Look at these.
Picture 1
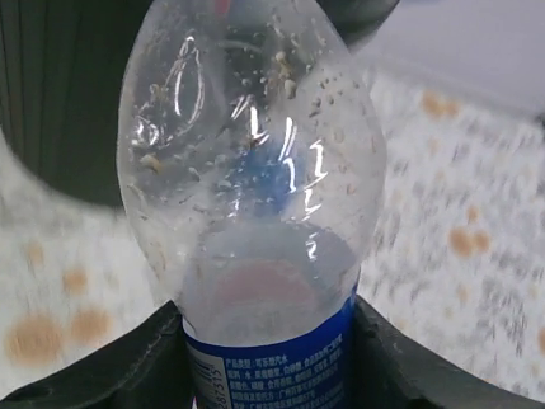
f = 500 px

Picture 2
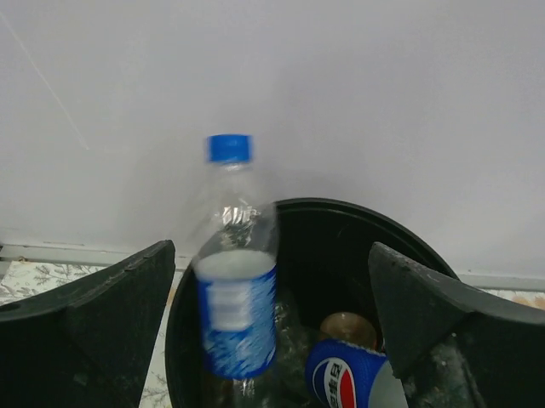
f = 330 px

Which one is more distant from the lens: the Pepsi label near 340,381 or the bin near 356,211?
the bin
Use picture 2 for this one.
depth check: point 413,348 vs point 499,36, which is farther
point 499,36
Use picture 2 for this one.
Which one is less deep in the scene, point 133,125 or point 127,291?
point 127,291
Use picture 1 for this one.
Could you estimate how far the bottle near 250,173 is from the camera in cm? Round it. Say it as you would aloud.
ten centimetres
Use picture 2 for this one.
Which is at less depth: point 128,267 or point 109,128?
point 128,267
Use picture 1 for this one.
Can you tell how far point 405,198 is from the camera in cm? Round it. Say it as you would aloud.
sixty-one centimetres
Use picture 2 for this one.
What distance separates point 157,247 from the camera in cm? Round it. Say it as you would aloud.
thirteen centimetres
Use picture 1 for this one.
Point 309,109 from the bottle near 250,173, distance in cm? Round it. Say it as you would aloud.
two centimetres
